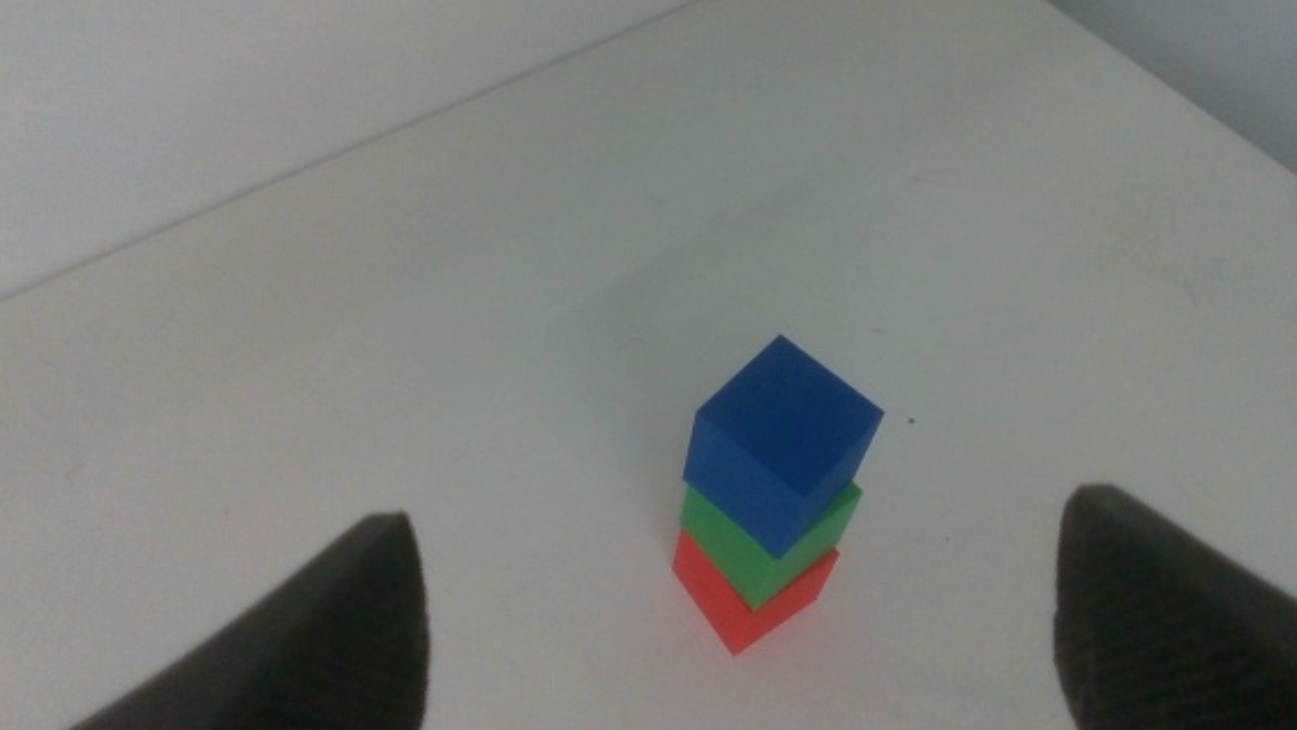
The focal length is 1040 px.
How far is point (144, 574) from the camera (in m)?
0.47
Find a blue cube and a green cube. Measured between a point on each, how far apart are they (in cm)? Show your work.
Blue cube: at (788, 421), depth ≈ 36.8 cm
Green cube: at (755, 571), depth ≈ 40.4 cm
Difference in the image plane ≈ 6.2 cm
Depth difference = 40.4 - 36.8 = 3.6 cm
Total distance = √(difference in the image plane² + depth difference²) = √(6.2² + 3.6²) = 7.2 cm
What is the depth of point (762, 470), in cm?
35.9
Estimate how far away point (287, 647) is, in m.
0.09
